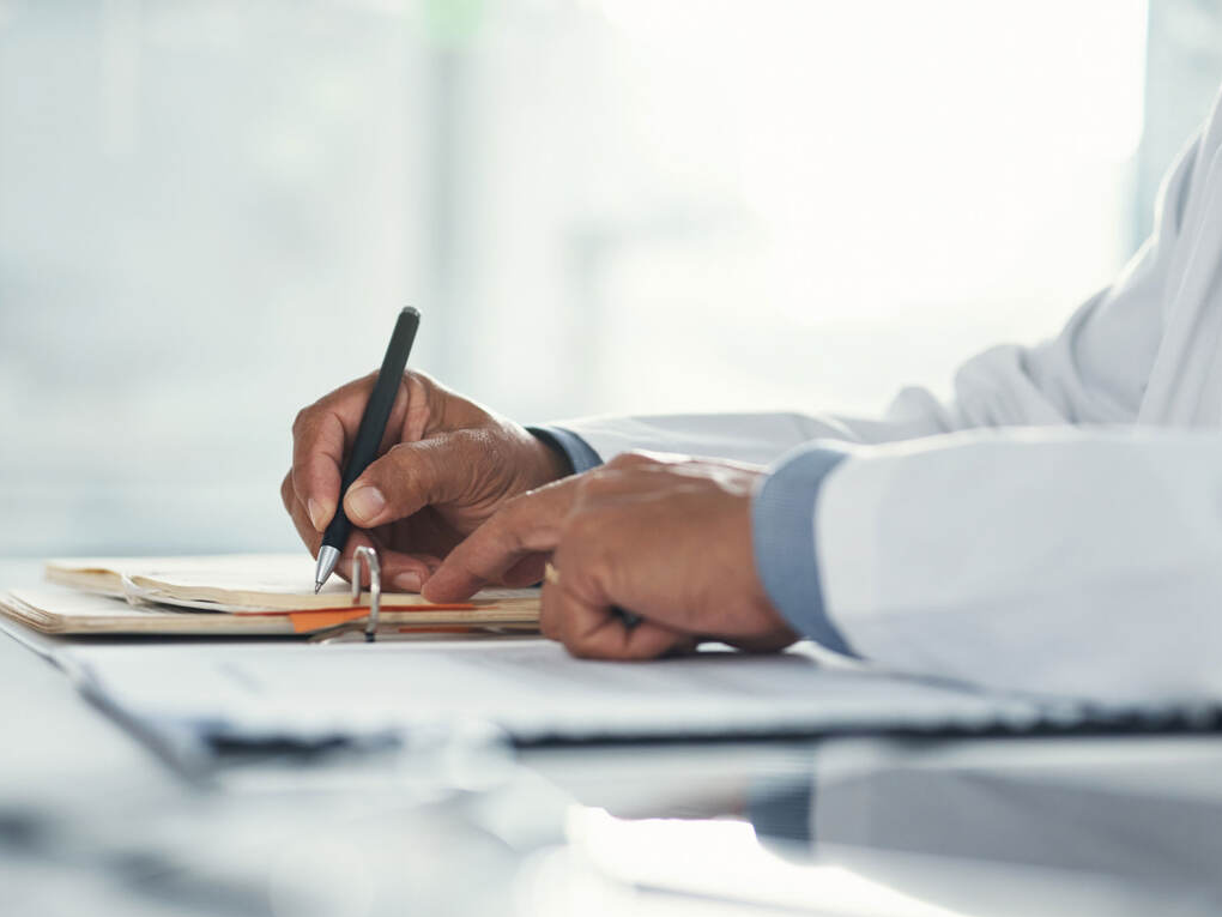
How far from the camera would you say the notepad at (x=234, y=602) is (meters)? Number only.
1.072
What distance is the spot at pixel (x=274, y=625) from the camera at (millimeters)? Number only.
1049
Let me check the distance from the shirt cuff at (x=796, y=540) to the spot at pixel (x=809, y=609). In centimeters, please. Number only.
3.2
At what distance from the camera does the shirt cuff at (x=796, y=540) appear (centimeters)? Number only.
88.4
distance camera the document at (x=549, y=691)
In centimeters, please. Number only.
83.7
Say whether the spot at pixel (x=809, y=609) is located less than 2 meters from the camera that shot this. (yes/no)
Yes.
